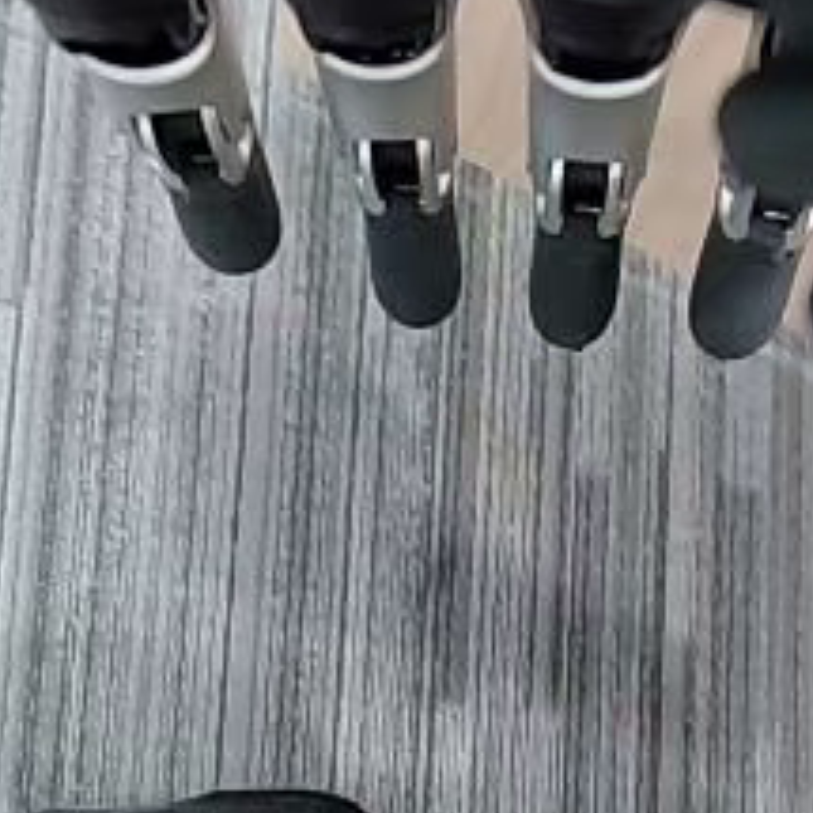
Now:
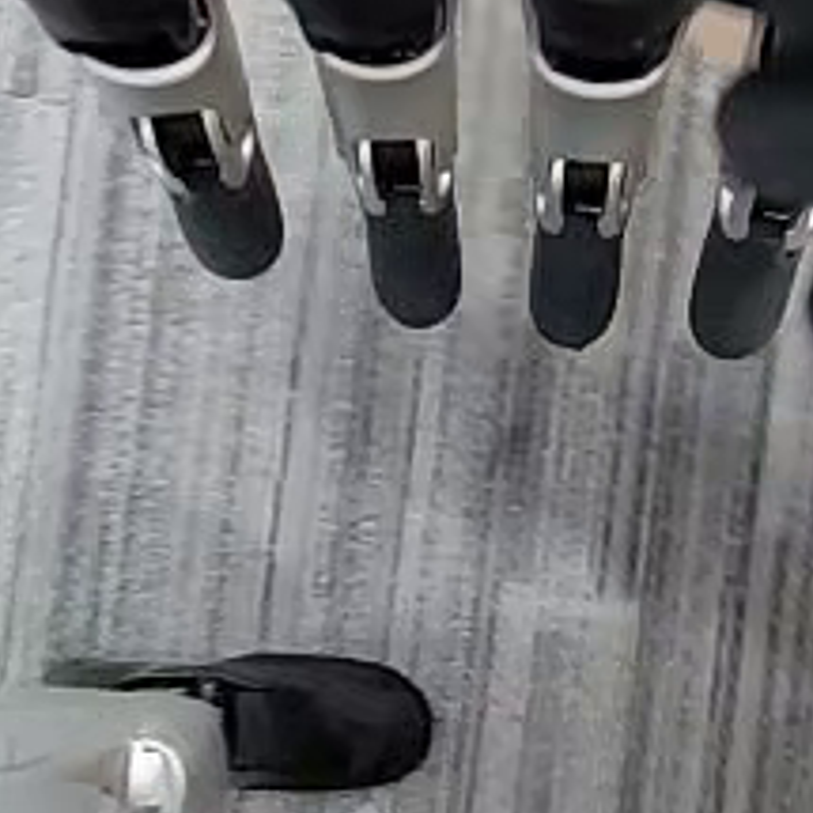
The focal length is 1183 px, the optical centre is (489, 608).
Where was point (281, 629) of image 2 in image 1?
[234, 767]
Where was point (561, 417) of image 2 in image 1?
[483, 548]
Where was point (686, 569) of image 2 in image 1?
[604, 679]
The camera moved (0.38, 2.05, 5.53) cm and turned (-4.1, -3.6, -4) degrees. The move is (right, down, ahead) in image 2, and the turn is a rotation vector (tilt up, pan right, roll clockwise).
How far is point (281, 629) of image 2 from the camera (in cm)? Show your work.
Same point in image 1: (234, 767)
Lens distortion: small
Corrected for the turn = (234, 767) rotated by (4.1, 3.6, 4) degrees = (305, 665)
Parallax in y = 665 - 629 = 36 px
Pixels from centre = 665 - 608 = 57 px
Depth = (focal length * move down - pixels from centre * move ahead) / parallax = (1183 * 2.05 - 57 * 5.53) / 36 = (2425.15 - 315.21) / 36 = 2109.94 / 36 = 58.6 cm
